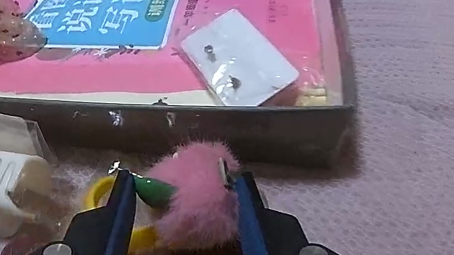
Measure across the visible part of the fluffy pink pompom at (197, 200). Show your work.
Real span ≈ 3.9 cm
Edges: (186, 144), (207, 247)
Span in the image = √((207 − 186)² + (247 − 144)²) = 105 px
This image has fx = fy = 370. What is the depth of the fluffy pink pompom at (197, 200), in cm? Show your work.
Depth = focal length × real span ÷ span in the image = 370 × 3.9 ÷ 105 = 13.7 cm
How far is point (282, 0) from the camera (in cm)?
24.6
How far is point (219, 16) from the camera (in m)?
0.238
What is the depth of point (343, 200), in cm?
14.6
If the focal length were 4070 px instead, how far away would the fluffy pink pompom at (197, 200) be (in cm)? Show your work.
Depth = focal length × real span ÷ span in the image = 4070 × 3.9 ÷ 105 = 151.2 cm
